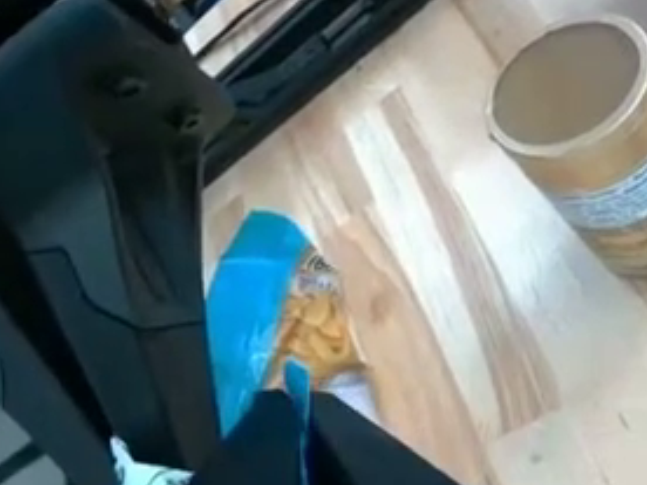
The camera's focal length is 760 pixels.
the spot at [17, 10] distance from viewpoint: 11.0 cm
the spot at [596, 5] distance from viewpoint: 43.4 cm
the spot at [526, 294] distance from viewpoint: 38.0 cm
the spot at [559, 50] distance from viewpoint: 29.1 cm
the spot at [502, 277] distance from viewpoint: 39.3 cm
